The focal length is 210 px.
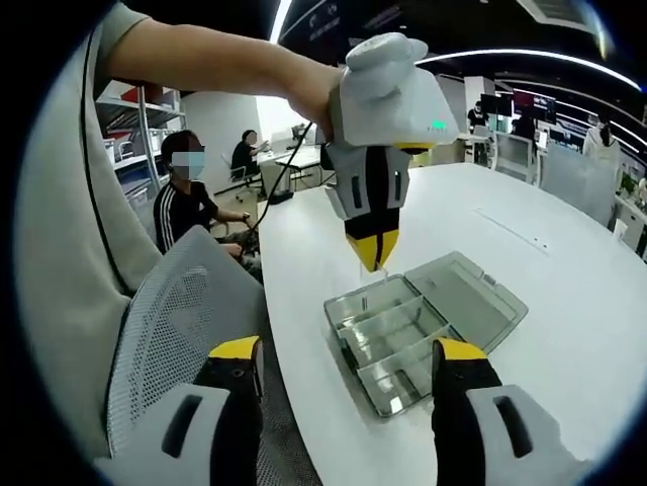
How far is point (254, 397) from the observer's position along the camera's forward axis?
0.064m

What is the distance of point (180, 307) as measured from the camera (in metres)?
0.197

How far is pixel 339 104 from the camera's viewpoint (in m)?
0.125

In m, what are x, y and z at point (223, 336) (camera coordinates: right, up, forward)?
(-0.154, -0.120, 0.236)

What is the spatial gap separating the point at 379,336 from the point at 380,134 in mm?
239

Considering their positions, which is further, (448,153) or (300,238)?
(448,153)

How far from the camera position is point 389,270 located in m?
0.367

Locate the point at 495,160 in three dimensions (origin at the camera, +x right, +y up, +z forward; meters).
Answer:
(1.637, 0.902, 1.663)

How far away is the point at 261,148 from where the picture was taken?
9.842ft

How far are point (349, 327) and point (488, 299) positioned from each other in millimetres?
214

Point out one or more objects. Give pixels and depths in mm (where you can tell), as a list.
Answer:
- box [390, 339]: 253 mm
- divider [371, 273]
- person [187, 196]
- open lid [470, 300]: 265 mm
- grey mesh chair [172, 324]

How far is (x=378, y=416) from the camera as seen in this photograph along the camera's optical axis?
16.9cm

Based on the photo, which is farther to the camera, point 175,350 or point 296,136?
point 296,136

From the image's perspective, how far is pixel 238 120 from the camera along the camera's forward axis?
3.234 meters

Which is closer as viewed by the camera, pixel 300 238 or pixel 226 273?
pixel 226 273

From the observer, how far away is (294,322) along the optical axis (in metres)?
0.296

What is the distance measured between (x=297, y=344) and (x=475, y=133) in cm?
453.1

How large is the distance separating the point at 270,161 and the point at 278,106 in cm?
230.4
